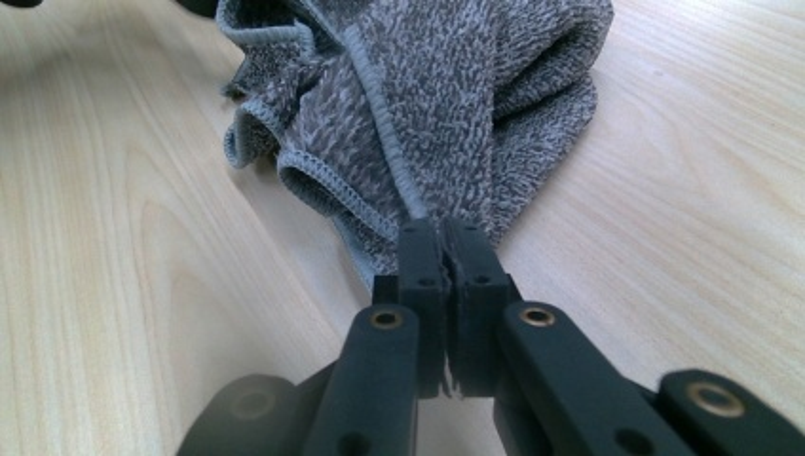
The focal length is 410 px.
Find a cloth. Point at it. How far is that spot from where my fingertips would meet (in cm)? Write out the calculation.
Where the fingertips would meet: pixel (434, 259), depth ≈ 11.2 cm
Cloth: pixel (418, 99), depth ≈ 11.6 cm
Ahead = object depth - fingertip depth = 11.6 - 11.2 = 0.4 cm
Right of the fingertips ≈ -0.4 cm
Down from the fingertips ≈ -4.5 cm
Total distance = √(ahead² + right² + down²) = √(0.4² + (-0.4)² + (-4.5)²) = 4.5 cm
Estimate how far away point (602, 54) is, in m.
0.19
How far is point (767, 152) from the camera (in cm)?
14.8
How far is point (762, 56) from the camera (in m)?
0.18
